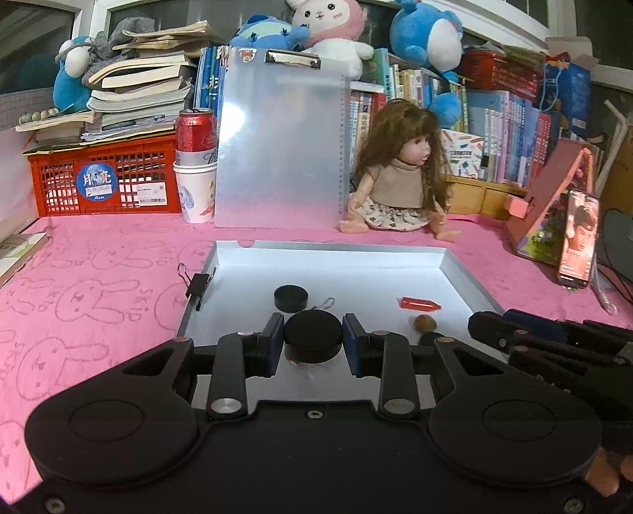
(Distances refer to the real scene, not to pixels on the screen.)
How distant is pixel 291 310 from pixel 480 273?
29.9 cm

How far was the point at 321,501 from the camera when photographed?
3.5cm

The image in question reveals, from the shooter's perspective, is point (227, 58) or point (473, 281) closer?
point (473, 281)

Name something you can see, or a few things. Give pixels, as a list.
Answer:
- black disc (313, 336)

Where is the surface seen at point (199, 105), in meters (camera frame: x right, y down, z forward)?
(-0.204, -0.254, 0.449)

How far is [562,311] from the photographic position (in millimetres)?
316

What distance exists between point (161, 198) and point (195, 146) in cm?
14.7

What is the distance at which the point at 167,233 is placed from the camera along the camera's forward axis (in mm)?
423

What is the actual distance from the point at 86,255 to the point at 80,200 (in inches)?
8.72

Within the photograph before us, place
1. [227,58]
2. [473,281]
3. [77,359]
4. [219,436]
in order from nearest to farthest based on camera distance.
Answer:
[219,436] → [77,359] → [473,281] → [227,58]

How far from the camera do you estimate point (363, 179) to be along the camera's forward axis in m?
0.507

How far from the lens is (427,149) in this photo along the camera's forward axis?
1.493ft

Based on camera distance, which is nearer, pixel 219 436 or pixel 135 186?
pixel 219 436

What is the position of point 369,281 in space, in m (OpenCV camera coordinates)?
(0.065, 0.038, 0.344)

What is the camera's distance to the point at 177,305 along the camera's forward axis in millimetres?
281

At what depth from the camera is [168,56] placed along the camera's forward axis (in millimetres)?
372

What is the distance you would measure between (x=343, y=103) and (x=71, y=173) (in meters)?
0.561

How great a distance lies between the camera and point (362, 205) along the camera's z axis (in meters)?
0.510
